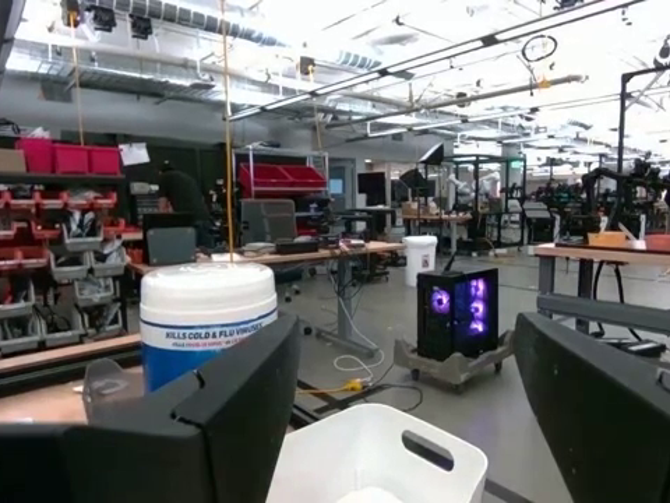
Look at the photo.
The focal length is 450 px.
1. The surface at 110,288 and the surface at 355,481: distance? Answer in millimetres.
about 2318 millimetres
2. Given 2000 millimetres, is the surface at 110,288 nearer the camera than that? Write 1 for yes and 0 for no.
0
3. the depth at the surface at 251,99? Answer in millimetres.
about 5250 millimetres
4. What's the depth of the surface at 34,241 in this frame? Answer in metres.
about 2.305 metres
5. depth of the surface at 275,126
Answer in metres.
about 5.379 metres
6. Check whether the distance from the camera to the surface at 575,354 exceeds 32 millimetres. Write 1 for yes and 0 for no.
1
